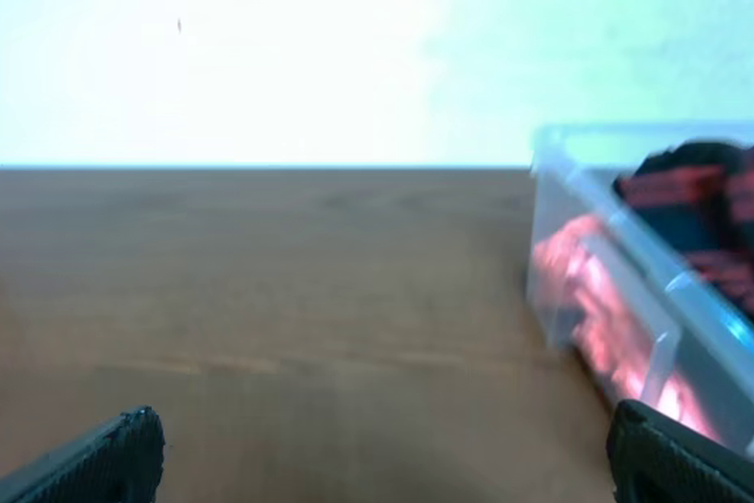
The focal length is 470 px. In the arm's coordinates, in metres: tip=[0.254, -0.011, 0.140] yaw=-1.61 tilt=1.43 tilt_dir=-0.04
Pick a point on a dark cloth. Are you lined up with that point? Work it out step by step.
Dark cloth: pixel (737, 204)
Going straight down, the gripper lands: below the picture
Error right in the picture ≈ 0.179 m
Error up in the picture ≈ 0.145 m
Picture right, in the arm's axes = (cos(yaw), sin(yaw)) = (cos(-1.61), sin(-1.61)) = (-0.039, -0.999)
Picture up, in the arm's axes = (-sin(yaw), cos(yaw)) = (0.999, -0.039)
Move = error right * picture right + error up * picture up = 0.179 * (-0.039, -0.999) + 0.145 * (0.999, -0.039) = (0.138, -0.184) m
Target = tip + move = (0.254, -0.011) + (0.138, -0.184) = (0.392, -0.195) m
Distance to move = sqrt(0.138^2 + (-0.184)^2) = 0.230 m
Lined up (within 0.02 m)? 0.230 >= 0.02, so no
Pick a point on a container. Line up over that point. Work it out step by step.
Container: pixel (676, 351)
Going straight down, the gripper lands: below the picture
Error right in the picture ≈ 0.133 m
Error up in the picture ≈ 0.085 m
Picture right, in the arm's axes = (cos(yaw), sin(yaw)) = (cos(-1.61), sin(-1.61)) = (-0.039, -0.999)
Picture up, in the arm's axes = (-sin(yaw), cos(yaw)) = (0.999, -0.039)
Move = error right * picture right + error up * picture up = 0.133 * (-0.039, -0.999) + 0.085 * (0.999, -0.039) = (0.080, -0.136) m
Target = tip + move = (0.254, -0.011) + (0.080, -0.136) = (0.334, -0.147) m
Distance to move = sqrt(0.080^2 + (-0.136)^2) = 0.158 m
Already lined up (within 0.02 m)? 0.158 >= 0.02, so no
